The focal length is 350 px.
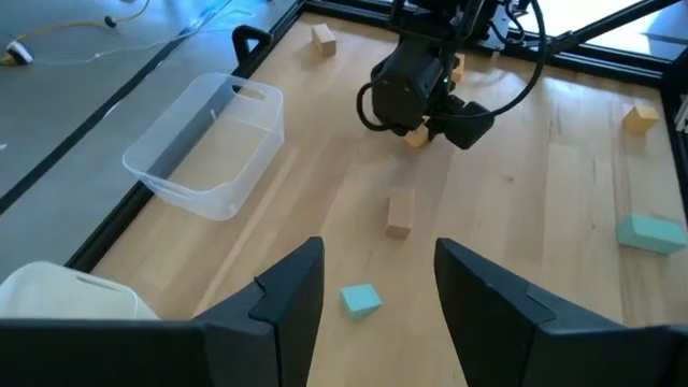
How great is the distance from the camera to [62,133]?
1.84 m

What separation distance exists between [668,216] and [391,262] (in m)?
0.40

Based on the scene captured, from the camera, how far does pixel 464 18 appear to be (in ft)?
1.13

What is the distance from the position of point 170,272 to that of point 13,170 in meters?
1.91

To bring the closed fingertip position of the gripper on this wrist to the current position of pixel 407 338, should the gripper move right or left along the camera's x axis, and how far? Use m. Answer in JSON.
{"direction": "right", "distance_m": 0.057}

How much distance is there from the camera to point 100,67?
86.54 inches

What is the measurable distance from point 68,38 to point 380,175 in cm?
291.1

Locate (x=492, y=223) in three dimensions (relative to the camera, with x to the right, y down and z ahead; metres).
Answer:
(0.198, 0.035, 0.473)

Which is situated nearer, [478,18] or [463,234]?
[463,234]

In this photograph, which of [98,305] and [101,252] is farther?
[101,252]

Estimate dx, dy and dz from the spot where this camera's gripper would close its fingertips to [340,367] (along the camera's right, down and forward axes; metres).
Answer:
(-0.018, 0.160, 0.255)

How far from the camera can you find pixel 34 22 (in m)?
2.48

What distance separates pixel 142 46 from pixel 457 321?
2.86m

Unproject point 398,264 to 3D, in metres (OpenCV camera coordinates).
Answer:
(0.063, 0.085, 0.434)

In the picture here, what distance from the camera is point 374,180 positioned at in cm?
51.1

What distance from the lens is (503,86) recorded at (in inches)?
25.14

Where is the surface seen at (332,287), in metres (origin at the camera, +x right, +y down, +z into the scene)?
(-0.017, 0.108, 0.415)

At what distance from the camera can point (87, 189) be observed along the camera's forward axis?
159.1 cm

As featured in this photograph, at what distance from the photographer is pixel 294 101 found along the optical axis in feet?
2.00

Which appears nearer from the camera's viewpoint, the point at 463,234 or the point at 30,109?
the point at 463,234

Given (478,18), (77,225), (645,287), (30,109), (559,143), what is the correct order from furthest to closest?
(30,109)
(77,225)
(478,18)
(559,143)
(645,287)

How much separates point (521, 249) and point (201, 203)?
1.347 feet

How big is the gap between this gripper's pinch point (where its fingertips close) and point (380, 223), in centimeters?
36.2

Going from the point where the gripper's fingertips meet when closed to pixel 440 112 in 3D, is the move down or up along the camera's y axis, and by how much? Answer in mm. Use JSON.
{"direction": "up", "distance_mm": 132}

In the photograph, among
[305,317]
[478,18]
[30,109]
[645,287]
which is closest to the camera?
[305,317]

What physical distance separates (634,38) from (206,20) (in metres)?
2.65

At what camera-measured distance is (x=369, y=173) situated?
51.8 centimetres
